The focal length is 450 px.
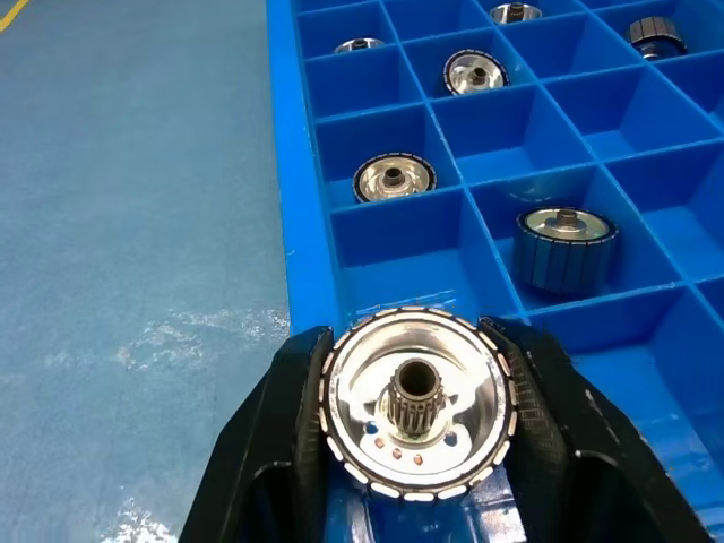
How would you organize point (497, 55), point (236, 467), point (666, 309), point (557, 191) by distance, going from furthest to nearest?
1. point (497, 55)
2. point (557, 191)
3. point (666, 309)
4. point (236, 467)

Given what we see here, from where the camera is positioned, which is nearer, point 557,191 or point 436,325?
point 436,325

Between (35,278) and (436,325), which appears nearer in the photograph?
(436,325)

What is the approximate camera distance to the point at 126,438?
0.482 ft

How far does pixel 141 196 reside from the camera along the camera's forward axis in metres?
0.222

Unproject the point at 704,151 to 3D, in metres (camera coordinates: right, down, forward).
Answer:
(0.117, -0.042, 0.155)

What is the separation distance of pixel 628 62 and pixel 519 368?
0.174m

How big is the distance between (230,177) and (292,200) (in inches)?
4.22

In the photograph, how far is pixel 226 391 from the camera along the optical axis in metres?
0.154

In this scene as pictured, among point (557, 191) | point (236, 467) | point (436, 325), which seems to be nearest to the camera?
point (236, 467)

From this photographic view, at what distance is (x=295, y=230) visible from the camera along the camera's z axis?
0.126m

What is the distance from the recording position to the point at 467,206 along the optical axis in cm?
15.0

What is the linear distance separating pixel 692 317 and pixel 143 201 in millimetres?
224

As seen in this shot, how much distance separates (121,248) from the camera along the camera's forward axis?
7.90 inches

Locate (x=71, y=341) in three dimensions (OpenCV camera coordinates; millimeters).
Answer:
(-112, 27, 171)

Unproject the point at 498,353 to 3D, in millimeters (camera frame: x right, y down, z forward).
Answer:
(25, 16, 86)

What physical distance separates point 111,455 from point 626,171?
19.8 cm

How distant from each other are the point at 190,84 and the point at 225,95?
0.101ft

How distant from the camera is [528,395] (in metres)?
0.075

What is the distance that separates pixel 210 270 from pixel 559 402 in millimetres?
155

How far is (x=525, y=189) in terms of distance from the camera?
15.7 cm

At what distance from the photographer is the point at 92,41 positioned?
1.036 ft

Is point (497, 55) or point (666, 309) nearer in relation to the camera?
point (666, 309)
